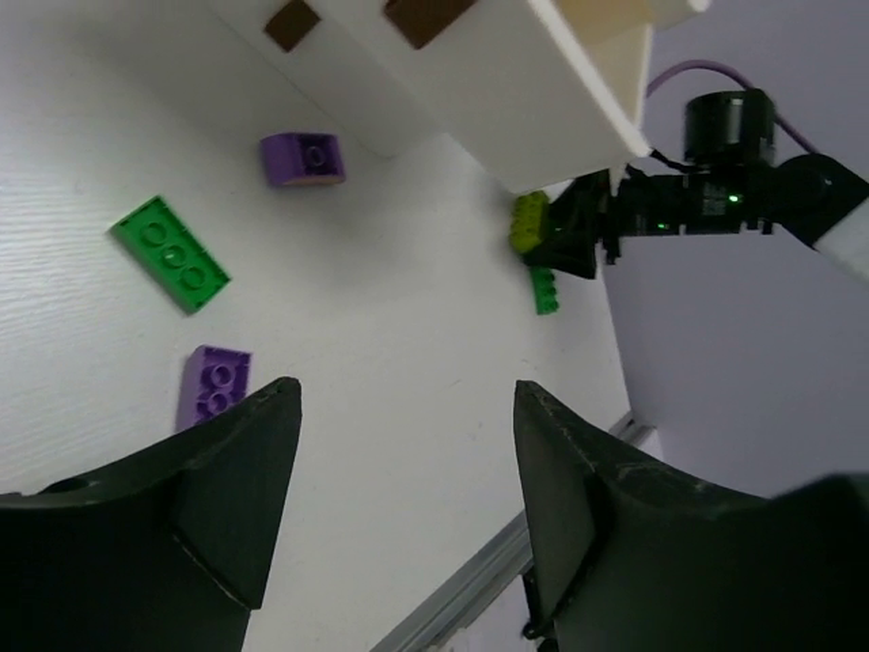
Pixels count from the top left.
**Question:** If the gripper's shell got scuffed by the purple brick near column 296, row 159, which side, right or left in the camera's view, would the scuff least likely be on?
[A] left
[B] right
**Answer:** [B] right

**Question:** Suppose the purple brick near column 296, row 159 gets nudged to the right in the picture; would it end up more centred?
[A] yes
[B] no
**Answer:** [A] yes

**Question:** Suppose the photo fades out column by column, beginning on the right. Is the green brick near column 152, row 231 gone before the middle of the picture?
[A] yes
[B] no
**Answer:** [B] no

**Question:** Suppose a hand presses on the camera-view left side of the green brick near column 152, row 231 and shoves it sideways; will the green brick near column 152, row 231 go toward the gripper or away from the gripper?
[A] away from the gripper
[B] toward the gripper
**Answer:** [B] toward the gripper

